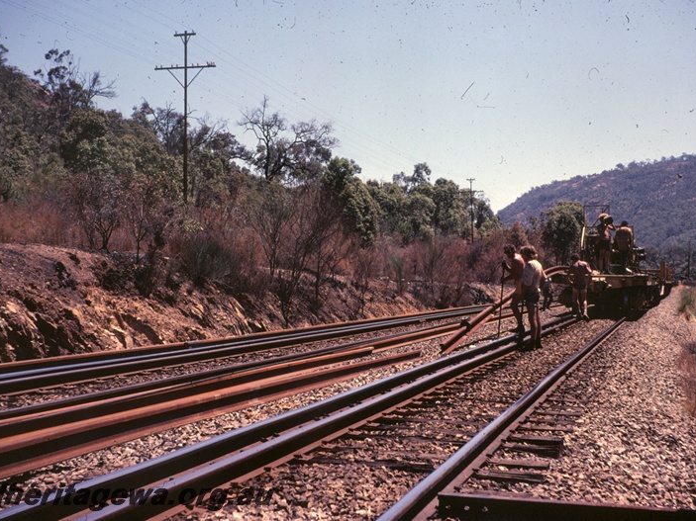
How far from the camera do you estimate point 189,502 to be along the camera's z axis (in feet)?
12.8

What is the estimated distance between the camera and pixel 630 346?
514 inches

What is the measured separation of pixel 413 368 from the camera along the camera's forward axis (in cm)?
897

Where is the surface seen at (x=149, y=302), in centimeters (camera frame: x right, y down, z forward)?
(-466, 97, 1399)

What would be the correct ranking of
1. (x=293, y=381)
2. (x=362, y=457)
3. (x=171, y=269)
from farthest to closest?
(x=171, y=269)
(x=293, y=381)
(x=362, y=457)

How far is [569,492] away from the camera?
4.26 m

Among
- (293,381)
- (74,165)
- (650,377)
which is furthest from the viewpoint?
(74,165)

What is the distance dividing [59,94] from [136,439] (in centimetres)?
6512

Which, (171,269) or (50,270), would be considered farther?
(171,269)

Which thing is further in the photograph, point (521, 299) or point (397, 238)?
point (397, 238)

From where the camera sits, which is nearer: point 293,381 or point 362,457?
point 362,457

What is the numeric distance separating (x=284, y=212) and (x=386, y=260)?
9.21m

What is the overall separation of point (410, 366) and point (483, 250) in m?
31.2

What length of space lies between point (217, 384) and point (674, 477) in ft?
16.1

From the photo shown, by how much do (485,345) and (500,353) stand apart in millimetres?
684

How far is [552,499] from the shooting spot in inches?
157

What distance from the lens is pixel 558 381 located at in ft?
28.6

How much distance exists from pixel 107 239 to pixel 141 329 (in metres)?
3.91

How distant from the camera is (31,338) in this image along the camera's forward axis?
1044 cm

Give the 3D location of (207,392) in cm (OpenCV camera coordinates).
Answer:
(-168, 158, 713)

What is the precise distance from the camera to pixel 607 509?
3.74m

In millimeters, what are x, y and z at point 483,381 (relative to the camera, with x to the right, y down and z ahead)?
(1959, 1745, 8682)

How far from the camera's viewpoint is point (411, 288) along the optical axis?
2861 cm
